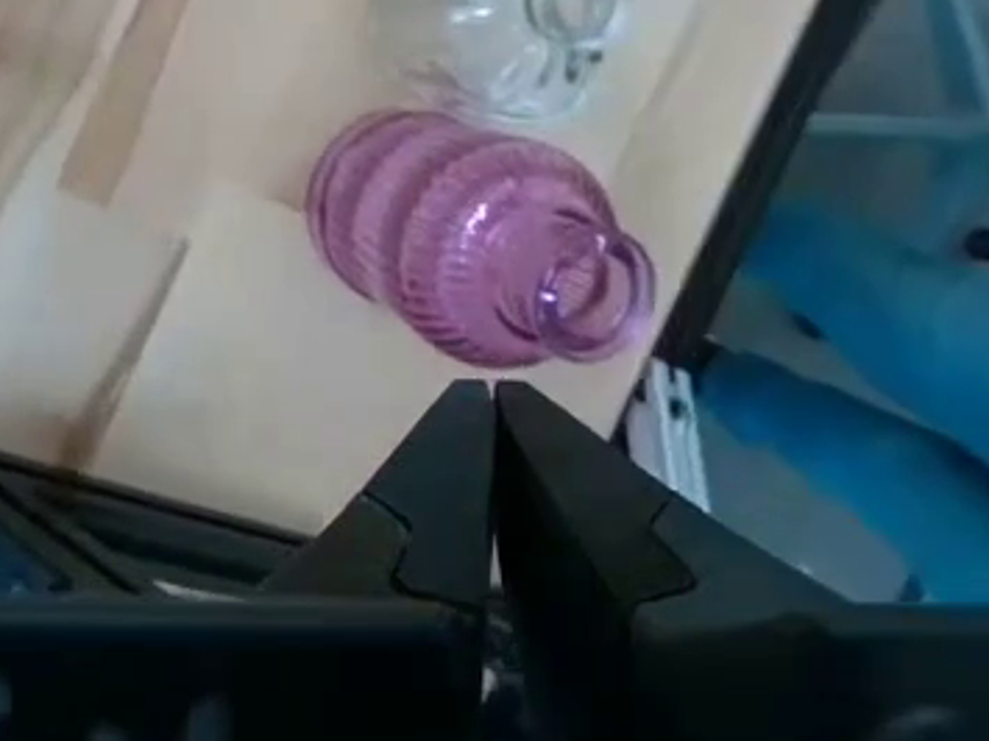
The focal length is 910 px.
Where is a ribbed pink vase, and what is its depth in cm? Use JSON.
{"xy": [472, 238], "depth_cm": 21.0}
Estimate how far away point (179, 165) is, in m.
0.282
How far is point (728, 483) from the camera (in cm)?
139.8
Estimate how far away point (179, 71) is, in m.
0.276
